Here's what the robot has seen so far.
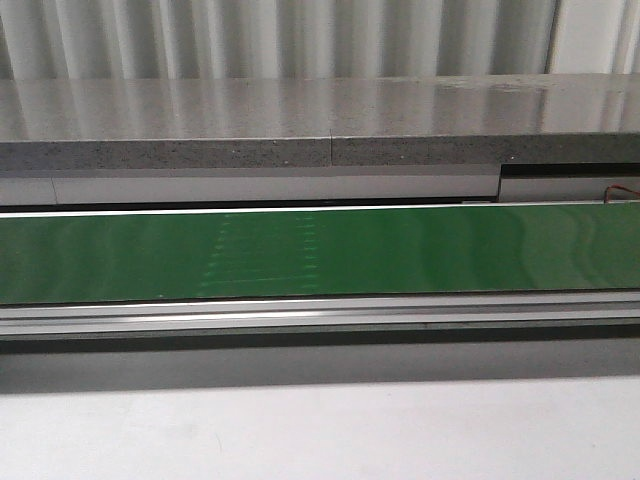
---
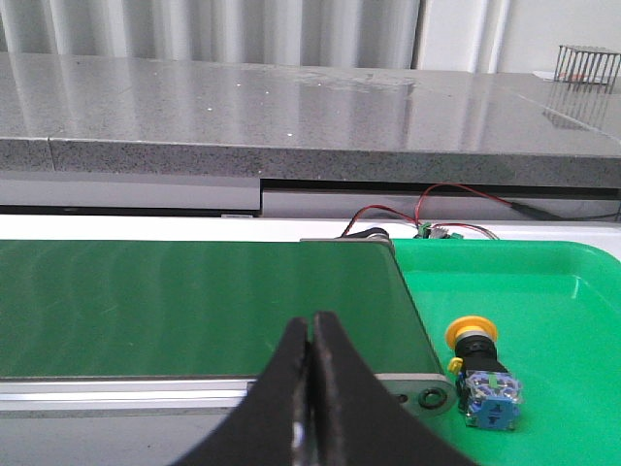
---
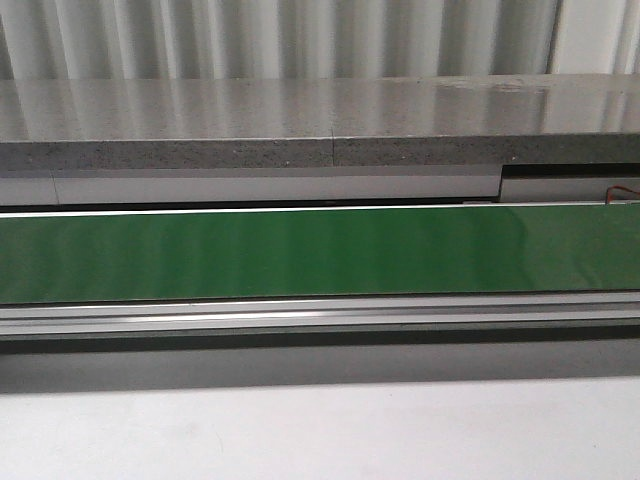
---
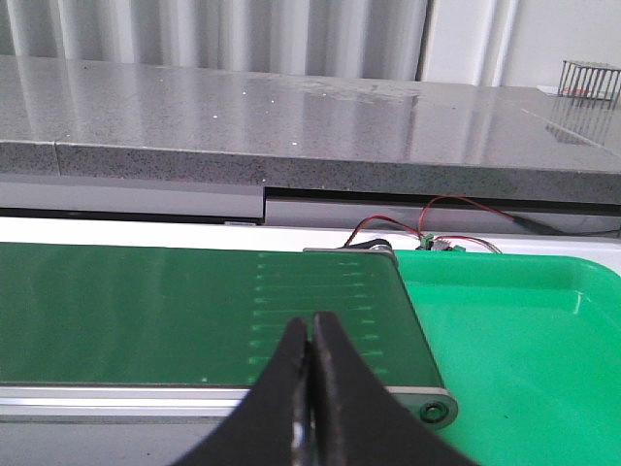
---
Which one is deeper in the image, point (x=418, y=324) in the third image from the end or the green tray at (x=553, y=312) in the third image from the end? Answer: The green tray at (x=553, y=312) in the third image from the end.
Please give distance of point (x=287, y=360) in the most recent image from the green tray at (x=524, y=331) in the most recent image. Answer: ~0.392 meters.
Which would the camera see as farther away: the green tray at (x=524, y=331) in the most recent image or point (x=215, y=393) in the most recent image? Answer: The green tray at (x=524, y=331) in the most recent image.
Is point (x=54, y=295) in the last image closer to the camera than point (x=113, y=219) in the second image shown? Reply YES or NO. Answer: YES.
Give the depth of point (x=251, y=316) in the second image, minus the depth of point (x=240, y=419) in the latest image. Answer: 0.235 meters.
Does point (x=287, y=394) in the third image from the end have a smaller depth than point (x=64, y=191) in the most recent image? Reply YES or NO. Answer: YES.
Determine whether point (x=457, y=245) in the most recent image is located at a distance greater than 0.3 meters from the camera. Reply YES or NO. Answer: YES.
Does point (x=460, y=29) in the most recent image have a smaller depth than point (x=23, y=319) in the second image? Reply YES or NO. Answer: NO.
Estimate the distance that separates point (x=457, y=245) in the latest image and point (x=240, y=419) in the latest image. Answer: ~0.497 meters.
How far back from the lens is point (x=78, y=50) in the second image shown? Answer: ~1.061 meters.
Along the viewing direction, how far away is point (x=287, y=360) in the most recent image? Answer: ~0.089 meters.
